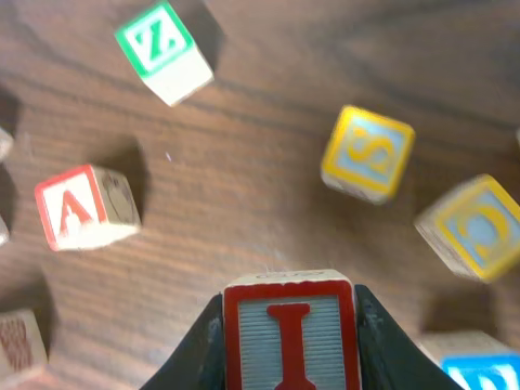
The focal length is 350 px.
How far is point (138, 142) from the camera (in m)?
0.187
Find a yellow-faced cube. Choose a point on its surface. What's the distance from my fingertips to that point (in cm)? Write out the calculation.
Where the fingertips would meet: at (279, 322), depth ≈ 9.5 cm
Yellow-faced cube: at (372, 142), depth ≈ 14.3 cm
Forward = object depth − fingertip depth = 14.3 − 9.5 = 4.8 cm
Right of the fingertips ≈ 3.8 cm
Down from the fingertips ≈ -5.6 cm
Straight-line distance = √(forward² + right² + down²) = √(4.8² + 3.8² + (-5.6)²) = 8.3 cm
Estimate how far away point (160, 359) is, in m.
0.170
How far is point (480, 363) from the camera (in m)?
0.128
